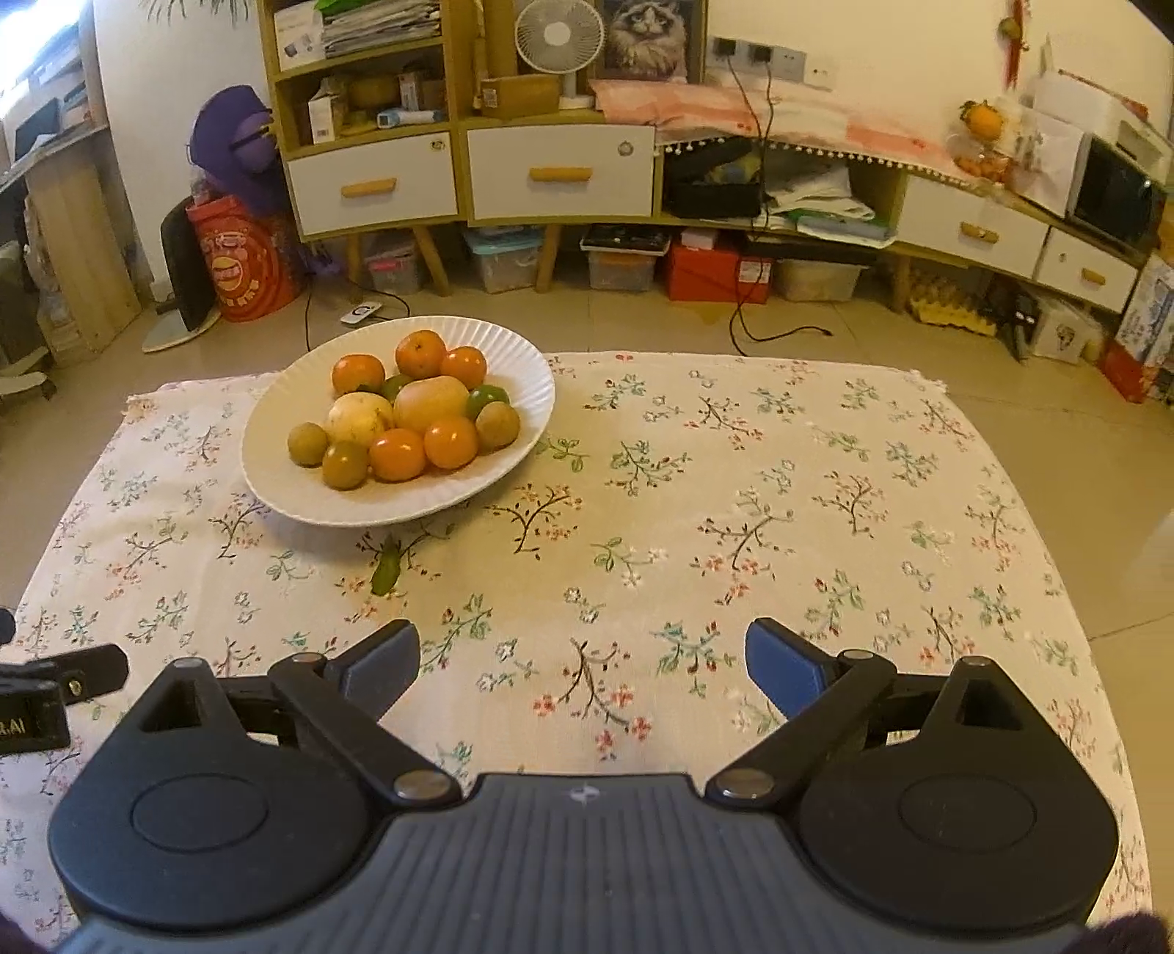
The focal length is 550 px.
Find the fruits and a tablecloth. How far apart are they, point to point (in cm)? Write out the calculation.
Fruits: pixel (404, 419), depth ~ 32.5 cm
Tablecloth: pixel (808, 514), depth ~ 31.5 cm
Gap in the image plane ~ 25.6 cm
Depth gap = 32.5 - 31.5 = 1.0 cm
Total distance = sqrt(gap in the image plane**2 + depth gap**2) = sqrt(25.6**2 + 1.0**2) = 25.6 cm
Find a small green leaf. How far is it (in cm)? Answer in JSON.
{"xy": [386, 569], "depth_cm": 29.5}
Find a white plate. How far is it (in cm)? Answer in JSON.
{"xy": [294, 492], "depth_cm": 29.0}
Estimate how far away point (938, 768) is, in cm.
5.1
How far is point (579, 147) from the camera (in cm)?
89.2
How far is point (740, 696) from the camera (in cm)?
24.0
